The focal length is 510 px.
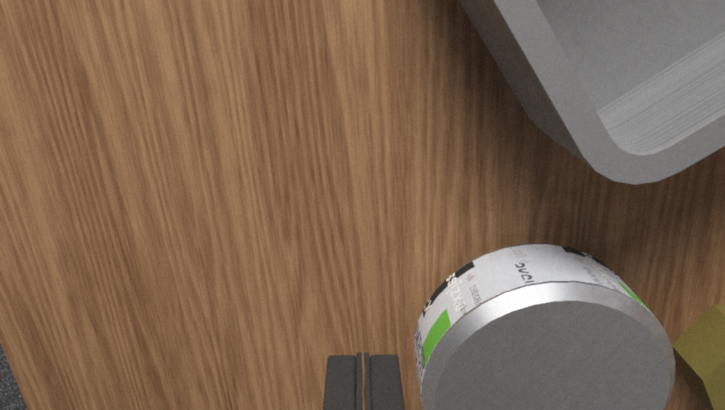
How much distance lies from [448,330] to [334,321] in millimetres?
52

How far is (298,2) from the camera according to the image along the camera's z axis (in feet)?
0.51

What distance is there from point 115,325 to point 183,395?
4.1 cm

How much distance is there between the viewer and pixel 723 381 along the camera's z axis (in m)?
0.18

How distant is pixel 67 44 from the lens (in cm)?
16.1

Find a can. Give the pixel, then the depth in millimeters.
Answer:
(540,336), 160 millimeters

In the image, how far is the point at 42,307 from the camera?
0.20 metres

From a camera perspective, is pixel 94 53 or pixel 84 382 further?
pixel 84 382

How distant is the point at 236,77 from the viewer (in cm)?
16.4

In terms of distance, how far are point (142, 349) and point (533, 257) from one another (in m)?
0.15

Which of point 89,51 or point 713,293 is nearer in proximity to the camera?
point 89,51

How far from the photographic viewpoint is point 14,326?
0.20m

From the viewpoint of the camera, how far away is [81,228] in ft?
0.61

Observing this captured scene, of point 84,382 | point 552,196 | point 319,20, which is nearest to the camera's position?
point 319,20

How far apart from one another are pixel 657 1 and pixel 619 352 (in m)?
0.11

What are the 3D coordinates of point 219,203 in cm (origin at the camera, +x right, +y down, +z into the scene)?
(-5.1, 0.0, 18.1)

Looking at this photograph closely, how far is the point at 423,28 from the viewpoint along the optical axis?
15.9cm

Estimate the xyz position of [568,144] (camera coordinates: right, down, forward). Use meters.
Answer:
(0.055, -0.016, 0.136)
